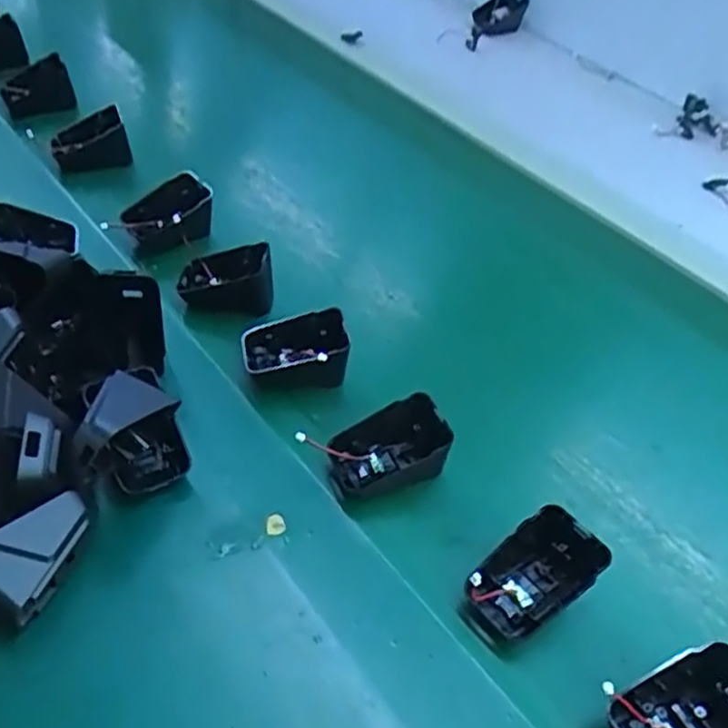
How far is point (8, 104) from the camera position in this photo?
2.373 feet

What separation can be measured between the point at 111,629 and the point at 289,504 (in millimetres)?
118

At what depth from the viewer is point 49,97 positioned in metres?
0.702

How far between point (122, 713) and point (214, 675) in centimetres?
4.5

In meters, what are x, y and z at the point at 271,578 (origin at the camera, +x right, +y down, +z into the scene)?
(-0.049, 0.114, 0.370)

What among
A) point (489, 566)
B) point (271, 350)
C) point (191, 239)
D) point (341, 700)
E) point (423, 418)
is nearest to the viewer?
point (341, 700)

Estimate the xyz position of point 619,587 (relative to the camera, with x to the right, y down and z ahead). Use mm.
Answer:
(143, 126, 408)

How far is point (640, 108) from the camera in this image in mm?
893

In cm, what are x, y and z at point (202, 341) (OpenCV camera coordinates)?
(-11.6, -1.5, 51.3)

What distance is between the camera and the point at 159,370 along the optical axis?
45.6 cm

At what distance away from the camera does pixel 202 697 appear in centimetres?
32.4

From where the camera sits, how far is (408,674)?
1.118 feet

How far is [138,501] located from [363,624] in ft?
0.470

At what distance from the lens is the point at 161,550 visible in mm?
378

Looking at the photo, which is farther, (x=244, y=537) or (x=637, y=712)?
(x=244, y=537)

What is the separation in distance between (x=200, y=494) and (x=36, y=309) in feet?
0.591

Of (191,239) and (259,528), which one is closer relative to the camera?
(259,528)

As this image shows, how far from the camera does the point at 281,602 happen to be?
36.2 centimetres

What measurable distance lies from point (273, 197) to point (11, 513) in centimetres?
40.3

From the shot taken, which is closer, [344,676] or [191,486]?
[344,676]

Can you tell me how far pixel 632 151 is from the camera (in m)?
0.815

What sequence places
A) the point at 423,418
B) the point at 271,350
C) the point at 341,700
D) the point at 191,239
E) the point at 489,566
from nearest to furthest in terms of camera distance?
the point at 341,700, the point at 489,566, the point at 423,418, the point at 271,350, the point at 191,239

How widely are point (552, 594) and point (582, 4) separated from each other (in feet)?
2.770
